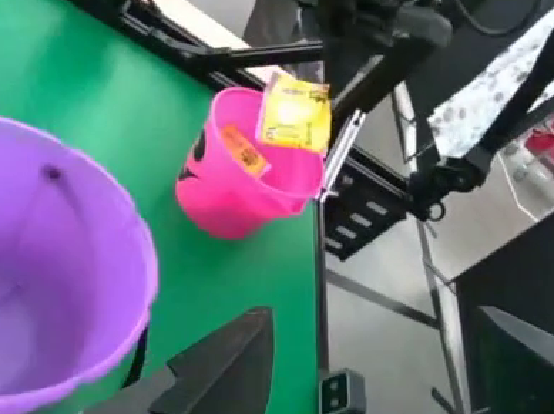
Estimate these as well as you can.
Prompt: I'm about to grab the yellow packet at (295, 120). How wide is it in millimetres?
Response: Approximately 67 mm.

Prompt: distance camera the purple bucket at (19, 261)
Use millimetres.
Response: Close to 352 mm.

